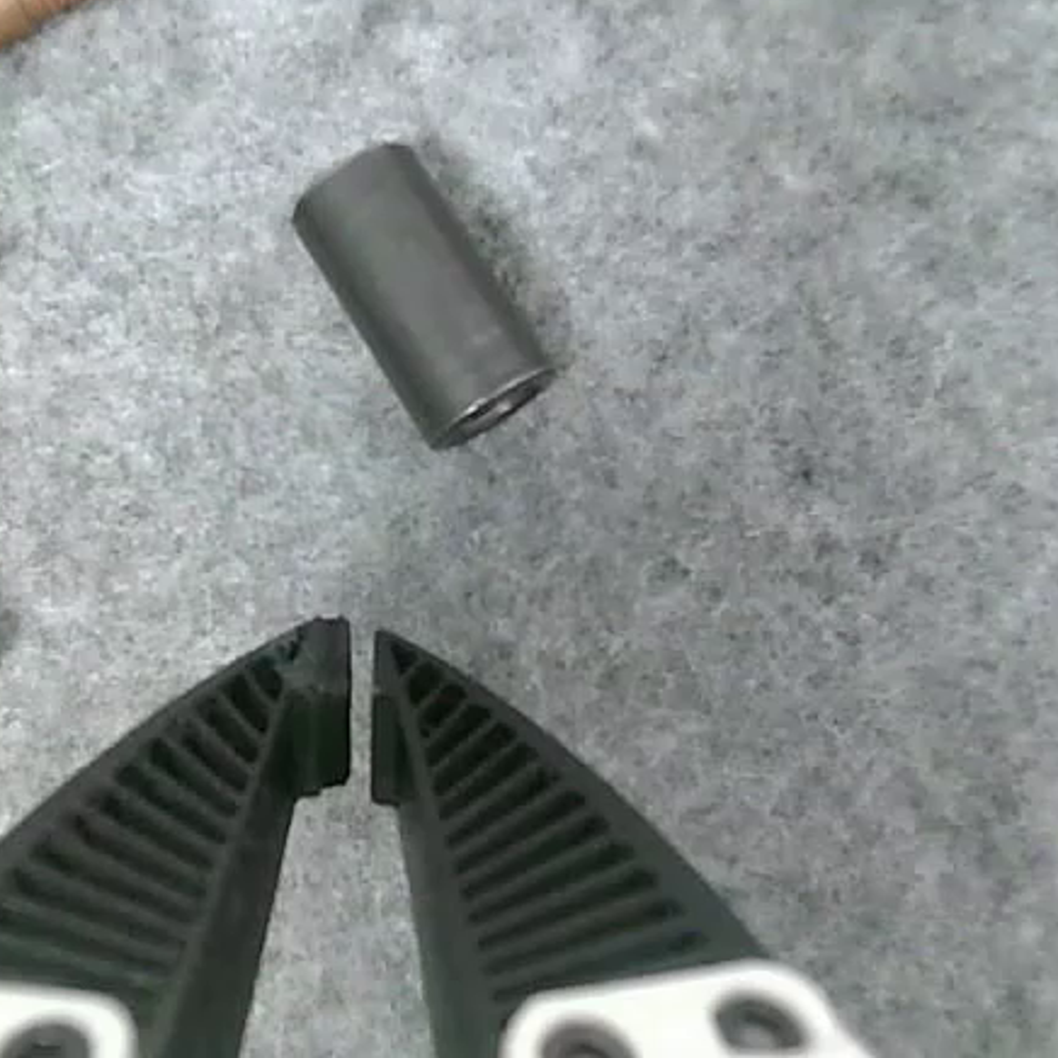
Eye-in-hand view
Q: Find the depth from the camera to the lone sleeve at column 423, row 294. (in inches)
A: Roughly 5.0 in from the viewpoint.
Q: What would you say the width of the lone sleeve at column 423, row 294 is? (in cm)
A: Approximately 1.7 cm.
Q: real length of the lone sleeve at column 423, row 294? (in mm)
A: About 37 mm.
